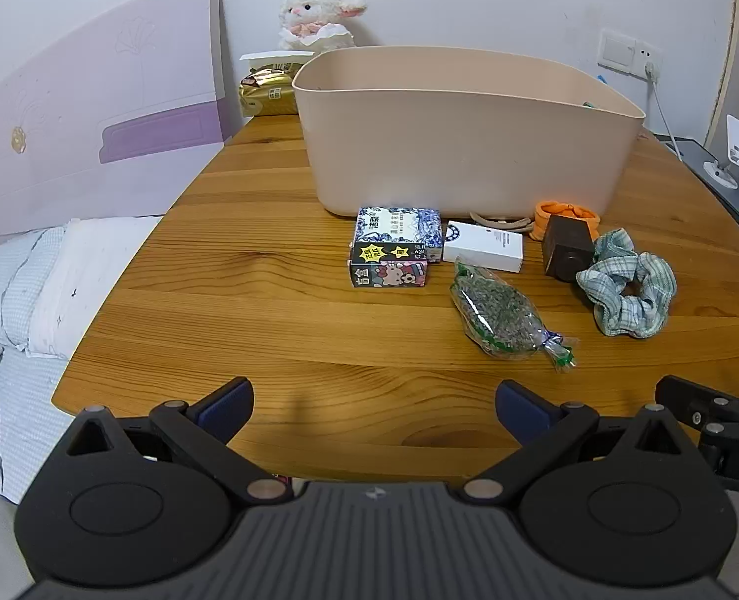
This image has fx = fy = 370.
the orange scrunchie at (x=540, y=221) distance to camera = 272 mm
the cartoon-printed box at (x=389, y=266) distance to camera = 244 mm
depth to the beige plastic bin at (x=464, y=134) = 233 mm
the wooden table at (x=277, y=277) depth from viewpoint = 273 mm
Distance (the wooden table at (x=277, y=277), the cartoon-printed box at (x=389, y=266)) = 88 mm
